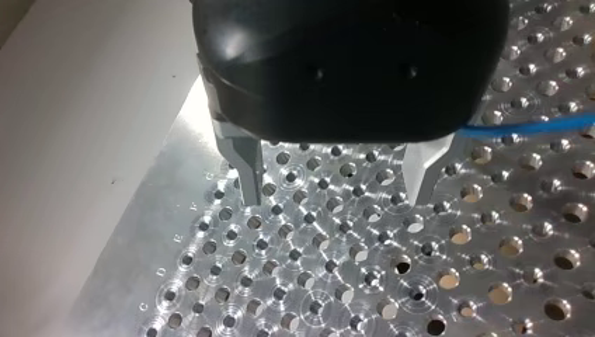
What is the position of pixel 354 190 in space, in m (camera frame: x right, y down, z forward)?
(0.026, 0.004, 0.215)

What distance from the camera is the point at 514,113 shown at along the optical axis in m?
0.200

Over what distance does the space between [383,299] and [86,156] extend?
1.435m

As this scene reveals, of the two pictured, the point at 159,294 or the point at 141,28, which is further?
the point at 141,28

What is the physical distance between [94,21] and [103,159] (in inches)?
30.19

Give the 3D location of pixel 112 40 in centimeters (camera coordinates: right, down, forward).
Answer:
(-73.8, -55.3, 166.8)

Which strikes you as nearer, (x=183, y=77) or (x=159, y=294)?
(x=159, y=294)

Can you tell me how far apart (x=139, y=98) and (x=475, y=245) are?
1429 mm

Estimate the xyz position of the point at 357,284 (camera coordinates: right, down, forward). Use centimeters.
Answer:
(2.5, 4.6, 19.3)

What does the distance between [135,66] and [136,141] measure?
1.134 ft

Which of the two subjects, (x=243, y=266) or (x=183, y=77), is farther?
(x=183, y=77)

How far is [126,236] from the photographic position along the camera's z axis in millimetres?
257

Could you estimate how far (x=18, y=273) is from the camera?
1.282 meters

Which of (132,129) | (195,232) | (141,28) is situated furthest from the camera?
(141,28)

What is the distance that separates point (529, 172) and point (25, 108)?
76.01 inches

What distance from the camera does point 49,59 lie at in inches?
70.26

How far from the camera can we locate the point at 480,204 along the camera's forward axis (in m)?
0.188

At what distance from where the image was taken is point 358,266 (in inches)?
7.73

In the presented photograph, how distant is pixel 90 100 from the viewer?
1537mm

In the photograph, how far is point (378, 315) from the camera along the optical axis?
7.22 inches

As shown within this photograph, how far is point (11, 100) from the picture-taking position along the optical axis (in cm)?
175.5

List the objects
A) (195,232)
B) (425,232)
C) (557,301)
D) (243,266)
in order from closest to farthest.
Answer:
1. (557,301)
2. (425,232)
3. (243,266)
4. (195,232)

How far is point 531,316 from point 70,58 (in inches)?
76.58
